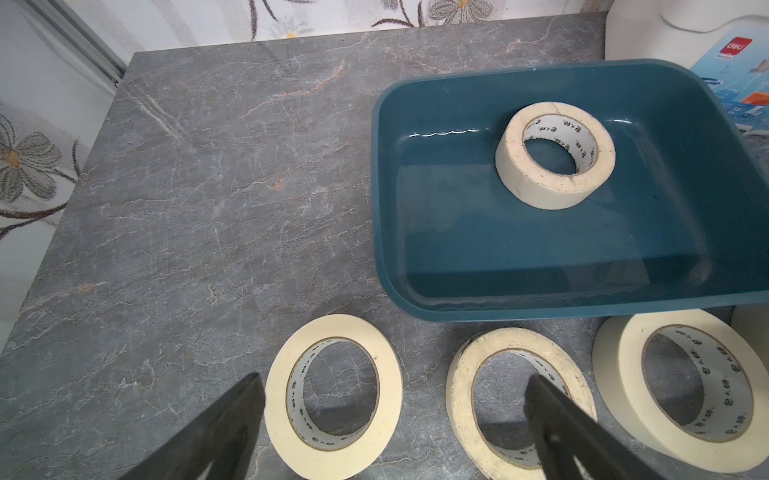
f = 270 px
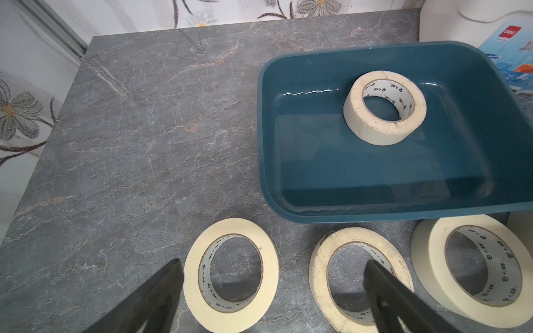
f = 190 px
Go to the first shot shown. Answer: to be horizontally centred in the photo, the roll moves left.
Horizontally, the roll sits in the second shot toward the right.
